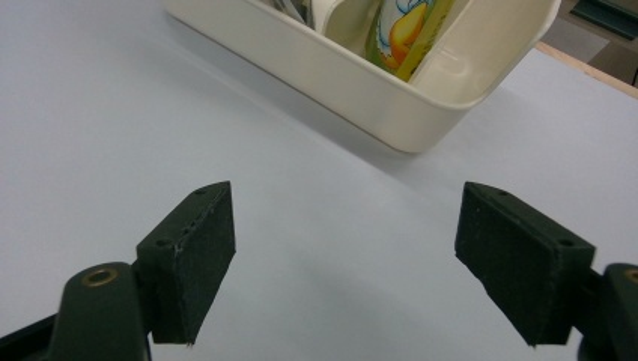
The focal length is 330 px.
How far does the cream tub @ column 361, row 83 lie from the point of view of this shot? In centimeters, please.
about 16.6 centimeters
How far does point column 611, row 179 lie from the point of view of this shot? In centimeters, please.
about 22.7 centimeters
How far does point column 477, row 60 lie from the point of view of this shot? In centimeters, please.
about 24.8 centimeters
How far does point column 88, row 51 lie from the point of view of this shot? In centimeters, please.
about 19.3 centimeters
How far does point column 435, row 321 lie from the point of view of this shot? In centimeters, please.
about 14.7 centimeters
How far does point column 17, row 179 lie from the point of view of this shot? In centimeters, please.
about 14.3 centimeters
